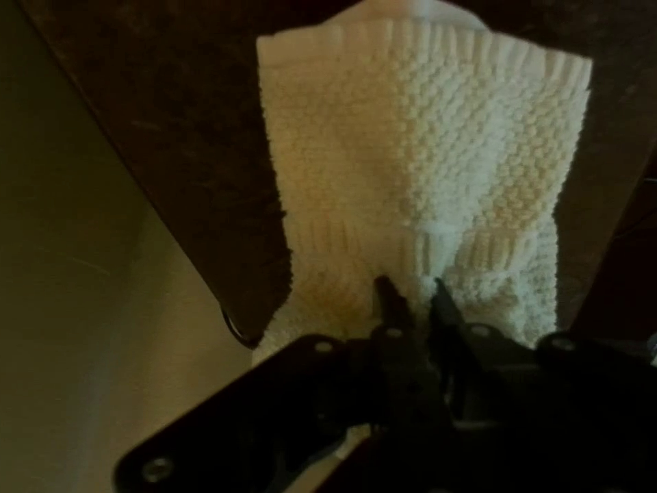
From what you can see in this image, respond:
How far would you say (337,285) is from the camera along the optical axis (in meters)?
0.174

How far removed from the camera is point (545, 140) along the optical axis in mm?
156

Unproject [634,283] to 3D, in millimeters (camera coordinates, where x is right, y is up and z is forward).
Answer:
(268, -32, 445)

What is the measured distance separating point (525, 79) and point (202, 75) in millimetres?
111

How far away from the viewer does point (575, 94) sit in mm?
151

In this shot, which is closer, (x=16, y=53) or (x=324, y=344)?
(x=324, y=344)

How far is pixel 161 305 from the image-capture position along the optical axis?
0.522 meters

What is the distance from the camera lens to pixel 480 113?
0.150 metres

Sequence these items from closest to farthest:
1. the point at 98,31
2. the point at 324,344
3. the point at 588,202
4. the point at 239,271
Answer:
1. the point at 324,344
2. the point at 98,31
3. the point at 588,202
4. the point at 239,271

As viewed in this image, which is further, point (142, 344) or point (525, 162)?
point (142, 344)

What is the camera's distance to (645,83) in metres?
0.192

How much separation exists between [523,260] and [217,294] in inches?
7.64

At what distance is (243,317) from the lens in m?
0.329

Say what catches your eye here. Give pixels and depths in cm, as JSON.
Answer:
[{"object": "cream towel", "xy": [428, 137], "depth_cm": 14.9}]

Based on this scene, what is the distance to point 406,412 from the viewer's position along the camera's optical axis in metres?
0.090

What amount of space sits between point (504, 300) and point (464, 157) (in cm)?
5.1

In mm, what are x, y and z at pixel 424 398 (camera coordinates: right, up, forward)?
(18, -29, 94)
